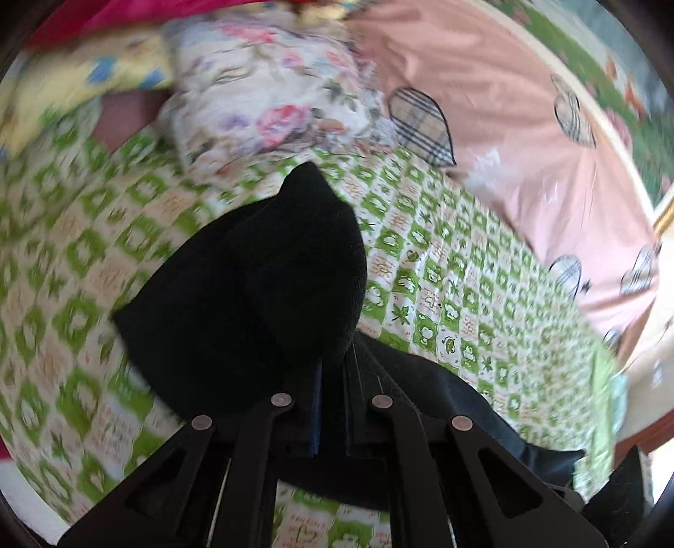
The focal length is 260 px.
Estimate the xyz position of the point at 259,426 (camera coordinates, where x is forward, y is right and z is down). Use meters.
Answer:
(0.064, -0.020, 0.041)

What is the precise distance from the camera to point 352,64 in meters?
0.365

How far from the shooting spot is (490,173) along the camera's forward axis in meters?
0.427

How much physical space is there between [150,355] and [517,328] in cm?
54.3

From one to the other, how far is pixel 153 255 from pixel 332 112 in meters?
0.331

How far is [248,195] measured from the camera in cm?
26.4

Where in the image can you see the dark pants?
(252,304)

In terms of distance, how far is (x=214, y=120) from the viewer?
231mm

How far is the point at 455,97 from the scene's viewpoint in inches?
14.12

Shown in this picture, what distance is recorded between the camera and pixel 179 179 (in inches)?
9.32

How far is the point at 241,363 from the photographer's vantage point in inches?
5.62

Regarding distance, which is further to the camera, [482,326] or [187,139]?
[482,326]

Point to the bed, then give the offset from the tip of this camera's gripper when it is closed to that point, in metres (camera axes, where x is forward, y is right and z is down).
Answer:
(463, 269), offset (0.246, 0.211, -0.056)

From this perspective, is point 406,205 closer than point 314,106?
No

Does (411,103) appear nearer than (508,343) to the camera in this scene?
No

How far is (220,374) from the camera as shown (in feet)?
0.473

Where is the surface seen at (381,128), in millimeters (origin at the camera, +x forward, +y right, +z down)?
(455, 102, -315)

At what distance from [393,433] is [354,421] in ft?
0.044

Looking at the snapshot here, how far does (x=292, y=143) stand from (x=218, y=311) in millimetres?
287
